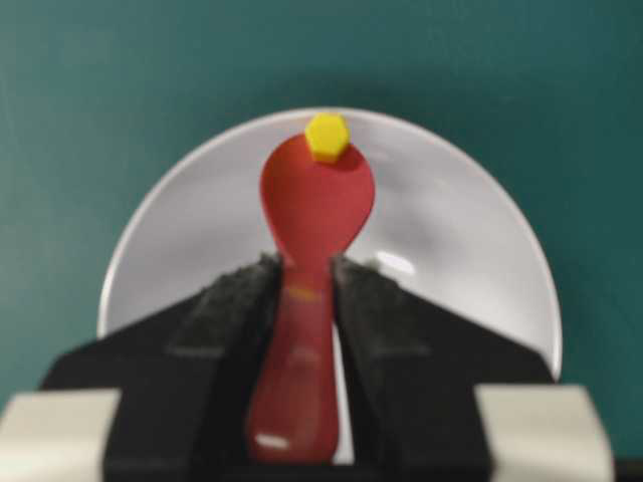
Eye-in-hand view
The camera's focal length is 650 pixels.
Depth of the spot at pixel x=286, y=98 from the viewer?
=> Its depth is about 308 millimeters.
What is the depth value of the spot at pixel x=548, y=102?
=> Its depth is about 309 millimeters.
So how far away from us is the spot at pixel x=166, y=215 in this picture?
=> That's 232 millimeters.
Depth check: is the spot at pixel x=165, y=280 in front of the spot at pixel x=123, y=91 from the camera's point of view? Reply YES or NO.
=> YES
